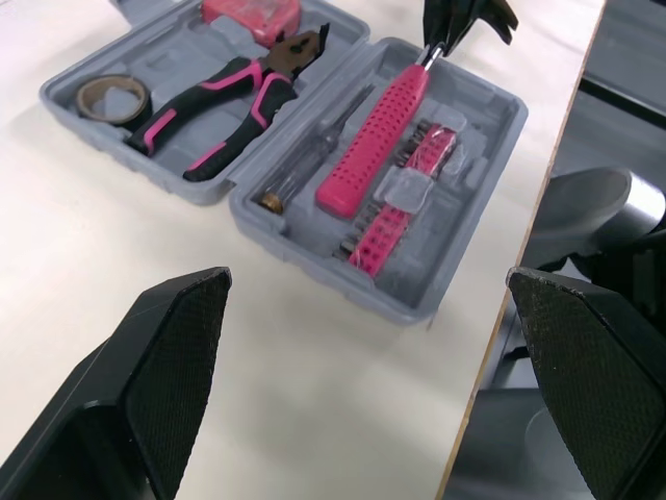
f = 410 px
If I'm looking through this camera, how far away is the screwdriver located at (312, 145)?
1: 24.5 cm 2: 52.6 cm
Answer:
1
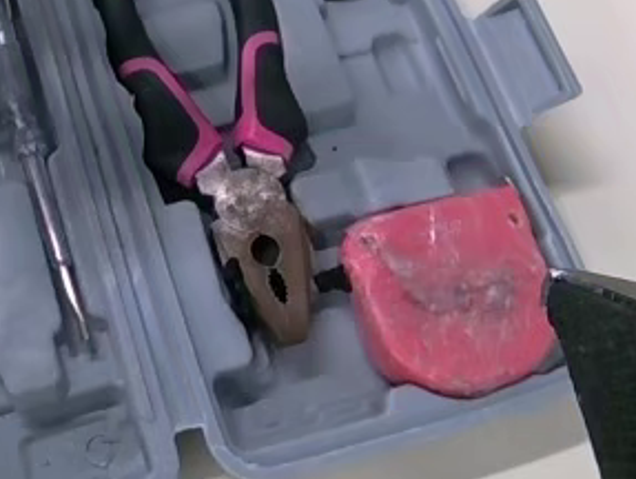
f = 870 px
If I'm looking through this camera, how far away is the thin screwdriver located at (34, 176)?
1: 7.8 cm 2: 24.9 cm 3: 44.3 cm 4: 14.0 cm
Answer:
2
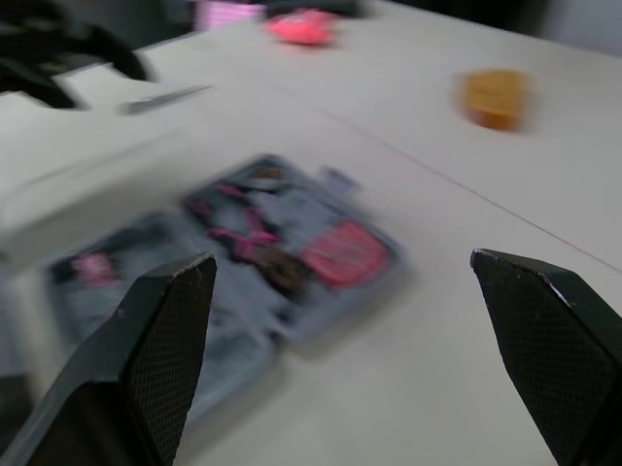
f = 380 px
If I'm looking through this camera, how far away is the spot at pixel (293, 165)?
1: 87.9 cm 2: 40.0 cm 3: 59.3 cm
Answer:
2
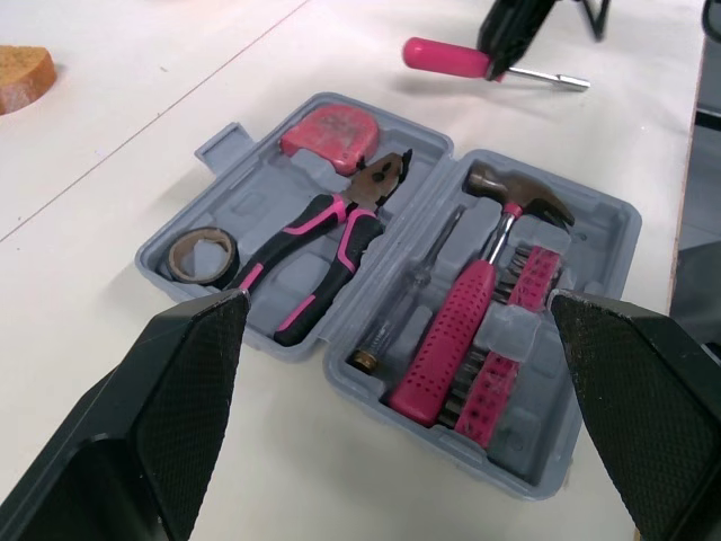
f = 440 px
If I'm looking through this camera, how far away is the slim driver located at (411, 298)?
1: 13.8 cm 2: 44.6 cm 3: 24.8 cm
Answer:
3
